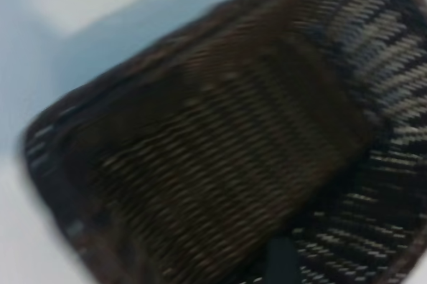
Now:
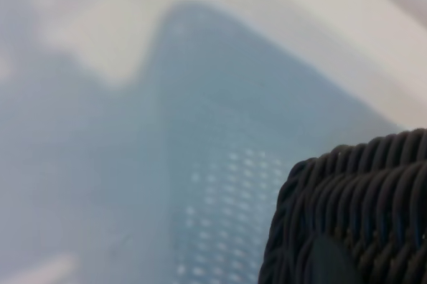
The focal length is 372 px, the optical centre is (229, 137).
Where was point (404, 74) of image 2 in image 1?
out of view
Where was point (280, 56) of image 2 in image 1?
out of view
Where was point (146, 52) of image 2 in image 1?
out of view
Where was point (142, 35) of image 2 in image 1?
out of view
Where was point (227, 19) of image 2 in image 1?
out of view
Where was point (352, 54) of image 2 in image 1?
out of view
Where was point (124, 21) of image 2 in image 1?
out of view
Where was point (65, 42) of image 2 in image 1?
out of view
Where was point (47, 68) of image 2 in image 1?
out of view
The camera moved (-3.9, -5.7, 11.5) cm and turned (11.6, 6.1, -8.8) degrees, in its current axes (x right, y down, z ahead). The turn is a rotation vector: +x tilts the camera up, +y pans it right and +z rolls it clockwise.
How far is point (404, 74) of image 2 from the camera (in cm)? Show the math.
Match in image 1: out of view, so can't triangulate
Depth ≈ 27.1 cm
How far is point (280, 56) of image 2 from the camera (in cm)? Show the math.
Match in image 1: out of view, so can't triangulate
Depth ≈ 22.1 cm
